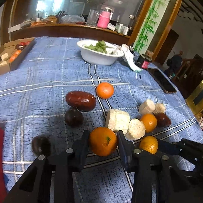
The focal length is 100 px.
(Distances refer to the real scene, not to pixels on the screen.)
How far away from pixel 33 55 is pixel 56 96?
23.4 centimetres

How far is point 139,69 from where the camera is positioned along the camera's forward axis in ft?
1.068

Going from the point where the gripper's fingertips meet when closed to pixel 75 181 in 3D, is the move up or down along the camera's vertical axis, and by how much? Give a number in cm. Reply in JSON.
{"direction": "down", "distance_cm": 5.3}

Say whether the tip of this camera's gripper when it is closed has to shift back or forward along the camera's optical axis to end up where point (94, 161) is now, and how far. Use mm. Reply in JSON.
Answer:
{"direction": "back", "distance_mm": 20}

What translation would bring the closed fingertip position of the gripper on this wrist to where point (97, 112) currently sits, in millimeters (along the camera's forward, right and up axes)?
(35, -9, 24)

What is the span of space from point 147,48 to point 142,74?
691 mm

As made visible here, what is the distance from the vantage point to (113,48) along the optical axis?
0.996 ft

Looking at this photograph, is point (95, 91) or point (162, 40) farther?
point (162, 40)

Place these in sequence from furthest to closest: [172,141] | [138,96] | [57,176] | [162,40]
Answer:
1. [162,40]
2. [138,96]
3. [172,141]
4. [57,176]

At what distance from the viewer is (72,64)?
250 mm

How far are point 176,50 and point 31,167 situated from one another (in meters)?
4.995

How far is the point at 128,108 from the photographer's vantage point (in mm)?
192

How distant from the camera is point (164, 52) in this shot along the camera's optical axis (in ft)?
9.980

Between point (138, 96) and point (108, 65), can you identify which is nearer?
point (138, 96)

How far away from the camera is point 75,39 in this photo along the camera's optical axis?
410 mm

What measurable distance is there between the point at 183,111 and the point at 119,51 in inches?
12.27

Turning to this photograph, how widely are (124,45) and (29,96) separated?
365 mm

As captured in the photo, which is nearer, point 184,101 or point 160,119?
point 160,119

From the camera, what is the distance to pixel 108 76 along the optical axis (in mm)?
248

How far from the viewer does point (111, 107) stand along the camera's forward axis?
17.9cm

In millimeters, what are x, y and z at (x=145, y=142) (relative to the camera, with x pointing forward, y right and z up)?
(121, 65, -59)

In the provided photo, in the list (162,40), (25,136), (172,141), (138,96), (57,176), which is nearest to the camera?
(57,176)

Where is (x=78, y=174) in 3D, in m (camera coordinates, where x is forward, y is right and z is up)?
(0.091, -0.029, -0.089)

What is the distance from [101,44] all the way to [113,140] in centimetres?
28.5

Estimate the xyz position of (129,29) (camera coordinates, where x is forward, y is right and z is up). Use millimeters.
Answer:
(578, 213, 565)

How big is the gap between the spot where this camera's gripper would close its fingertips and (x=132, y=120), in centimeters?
5.2

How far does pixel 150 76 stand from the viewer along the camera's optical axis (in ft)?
1.133
